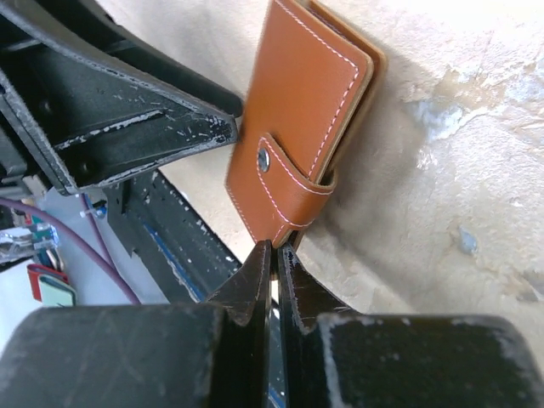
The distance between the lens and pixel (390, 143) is 13.4 cm.
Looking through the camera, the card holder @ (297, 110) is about 12.0 cm away.
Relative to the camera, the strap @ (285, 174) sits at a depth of 12.3 cm.
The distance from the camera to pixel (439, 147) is 12.2 cm.
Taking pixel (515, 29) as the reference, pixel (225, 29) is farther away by 8.9 cm.
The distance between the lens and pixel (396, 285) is 14.7 cm.
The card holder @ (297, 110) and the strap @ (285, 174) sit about 2.3 cm from each other.
